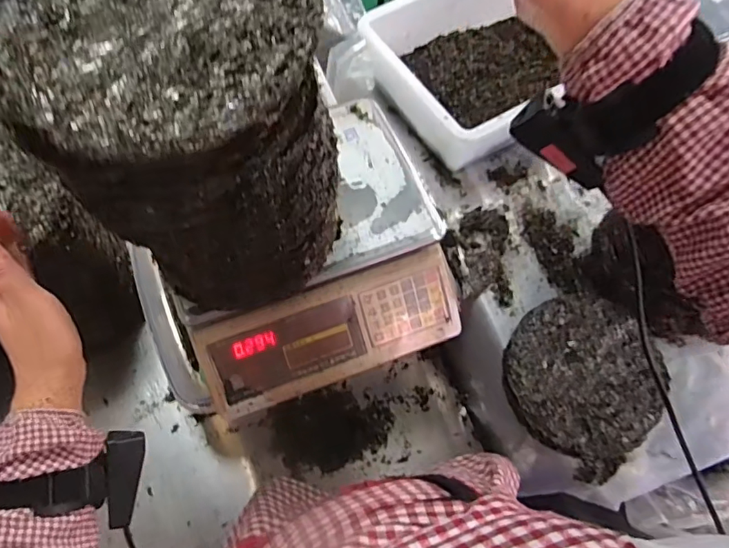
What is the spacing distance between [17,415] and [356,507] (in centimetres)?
29.7

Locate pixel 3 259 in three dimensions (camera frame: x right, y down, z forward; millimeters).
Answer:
(-245, -10, 330)

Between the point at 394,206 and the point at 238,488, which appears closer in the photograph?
the point at 394,206

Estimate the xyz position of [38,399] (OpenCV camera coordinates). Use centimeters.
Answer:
(-23.0, 8.9, 33.8)

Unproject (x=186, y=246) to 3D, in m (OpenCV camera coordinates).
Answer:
(-0.145, -0.022, 0.411)

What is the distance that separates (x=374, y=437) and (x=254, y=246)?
0.458 meters

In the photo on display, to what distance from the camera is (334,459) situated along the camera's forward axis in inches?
30.01

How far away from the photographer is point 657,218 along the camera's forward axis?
328 mm

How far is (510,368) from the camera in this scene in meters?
0.682

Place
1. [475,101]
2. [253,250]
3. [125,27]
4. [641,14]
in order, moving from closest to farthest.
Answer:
[641,14] → [125,27] → [253,250] → [475,101]

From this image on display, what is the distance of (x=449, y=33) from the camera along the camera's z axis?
0.902m

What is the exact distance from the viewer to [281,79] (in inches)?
11.42

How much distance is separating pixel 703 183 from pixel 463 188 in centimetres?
51.8

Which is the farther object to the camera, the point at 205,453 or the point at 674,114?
the point at 205,453

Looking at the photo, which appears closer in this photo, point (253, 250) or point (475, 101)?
point (253, 250)

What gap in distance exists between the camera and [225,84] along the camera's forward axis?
290 mm

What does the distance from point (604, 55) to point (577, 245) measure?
53.5 centimetres

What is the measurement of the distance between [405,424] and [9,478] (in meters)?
0.579

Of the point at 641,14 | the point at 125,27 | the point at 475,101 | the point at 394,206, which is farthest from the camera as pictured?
the point at 475,101

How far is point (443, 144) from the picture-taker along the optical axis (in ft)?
2.544

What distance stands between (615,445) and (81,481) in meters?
0.599

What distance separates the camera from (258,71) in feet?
0.955

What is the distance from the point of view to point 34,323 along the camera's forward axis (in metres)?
0.340
